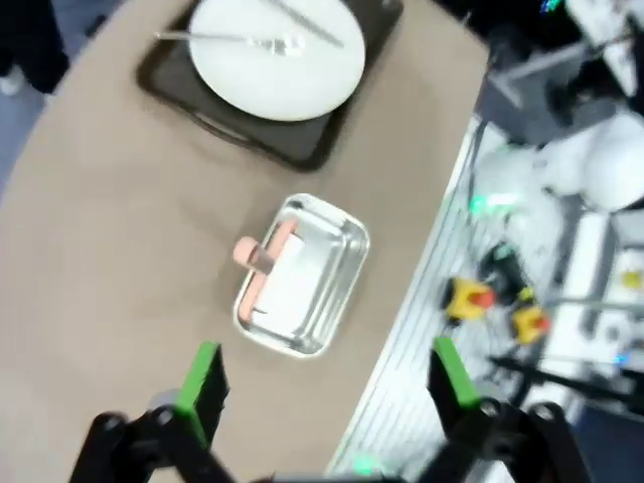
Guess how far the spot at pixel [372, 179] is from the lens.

Maybe 53 centimetres.

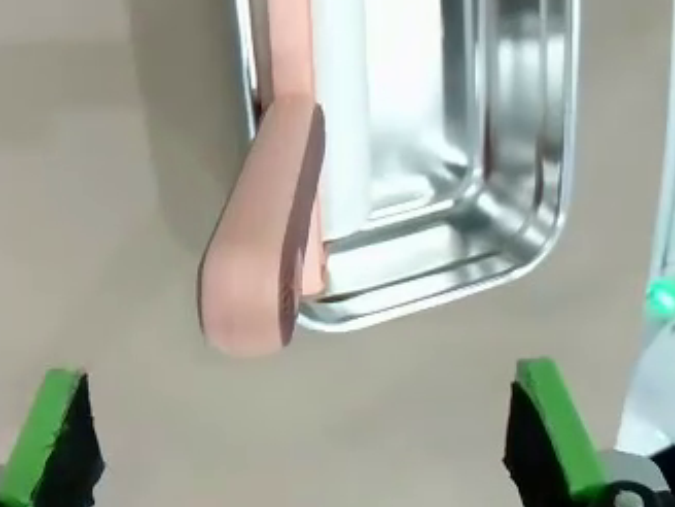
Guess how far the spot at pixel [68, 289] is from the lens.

Maybe 29 centimetres.

